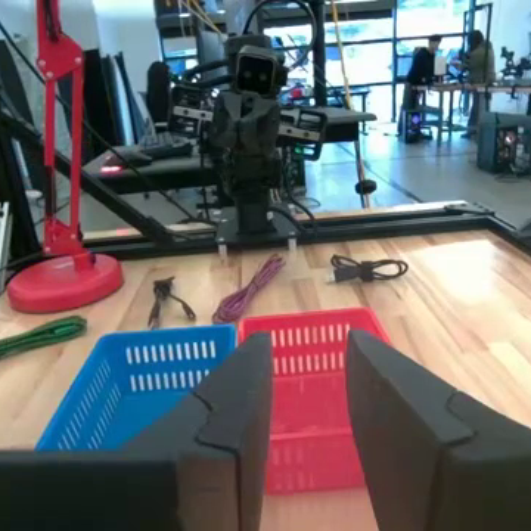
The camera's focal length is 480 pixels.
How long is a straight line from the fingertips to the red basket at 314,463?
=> 20.6 cm
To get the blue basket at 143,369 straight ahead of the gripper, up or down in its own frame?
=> Down
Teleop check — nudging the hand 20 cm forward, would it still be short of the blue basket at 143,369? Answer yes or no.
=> Yes
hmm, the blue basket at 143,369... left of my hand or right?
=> Left
